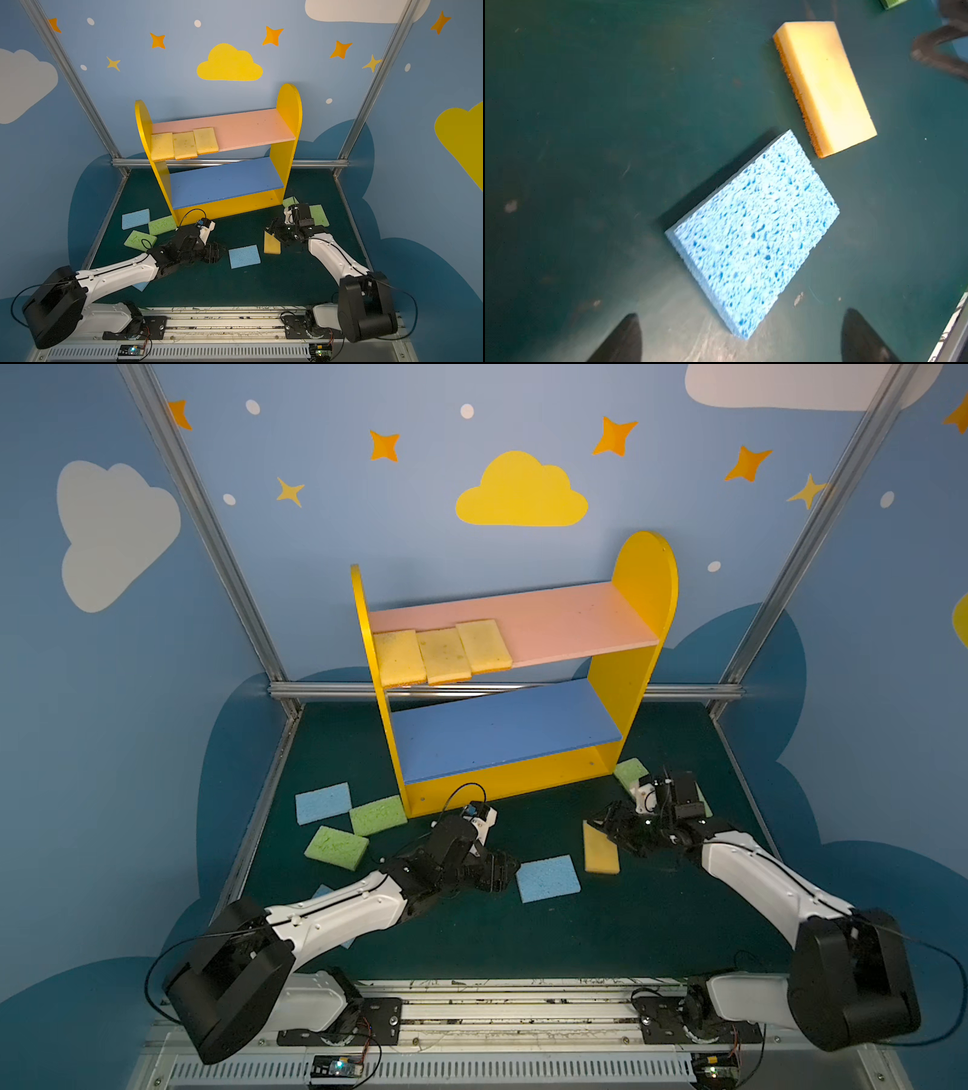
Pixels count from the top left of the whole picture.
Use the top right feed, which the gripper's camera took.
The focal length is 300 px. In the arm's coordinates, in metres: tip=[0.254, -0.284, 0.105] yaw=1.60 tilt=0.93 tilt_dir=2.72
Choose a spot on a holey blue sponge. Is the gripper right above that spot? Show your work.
Holey blue sponge: at (752, 230)
Spot straight below the gripper: (650, 297)
Gap right in the picture ≈ 0.058 m
Gap up in the picture ≈ 0.035 m
Picture right, in the arm's axes = (cos(yaw), sin(yaw)) = (cos(1.60), sin(1.60)) = (-0.029, 1.000)
Picture up, in the arm's axes = (-sin(yaw), cos(yaw)) = (-1.000, -0.029)
Move = gap right × picture right + gap up × picture up = 0.058 × (-0.029, 1.000) + 0.035 × (-1.000, -0.029) = (-0.037, 0.057) m
Goal = tip + move = (0.254, -0.284) + (-0.037, 0.057) = (0.217, -0.227) m
Distance to move = √((-0.037)² + 0.057²) = 0.068 m
Lined up (within 0.02 m)? 0.068 ≥ 0.02, so no
